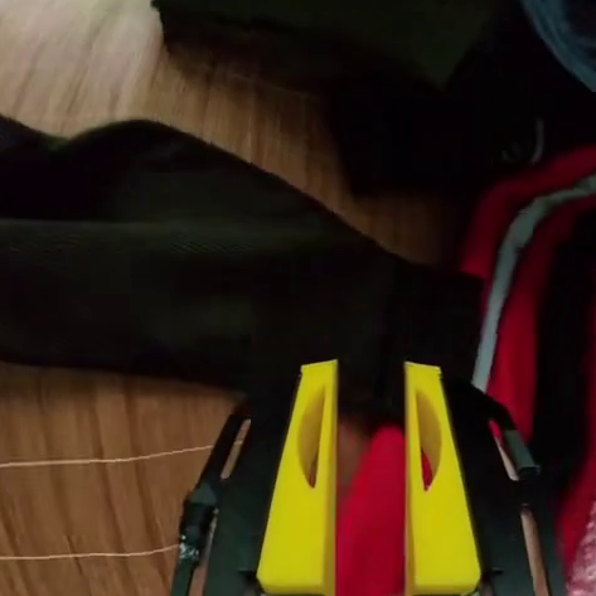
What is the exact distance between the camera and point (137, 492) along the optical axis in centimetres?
24.4

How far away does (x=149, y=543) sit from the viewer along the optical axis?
23.5cm

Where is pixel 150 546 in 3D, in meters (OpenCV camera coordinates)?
(-0.135, 0.194, 0.235)

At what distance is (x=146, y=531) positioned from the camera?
0.237 m

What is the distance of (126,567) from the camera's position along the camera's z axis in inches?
8.65

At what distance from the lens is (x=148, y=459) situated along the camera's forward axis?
0.254 m

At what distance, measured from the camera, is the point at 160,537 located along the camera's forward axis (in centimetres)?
24.0

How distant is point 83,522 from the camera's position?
21.8cm

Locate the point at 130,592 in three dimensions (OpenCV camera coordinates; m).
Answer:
(-0.159, 0.231, 0.213)

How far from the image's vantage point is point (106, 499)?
0.231 meters

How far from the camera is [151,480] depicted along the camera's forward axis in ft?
0.825

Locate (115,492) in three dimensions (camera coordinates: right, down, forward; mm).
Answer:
(-154, 142, 236)
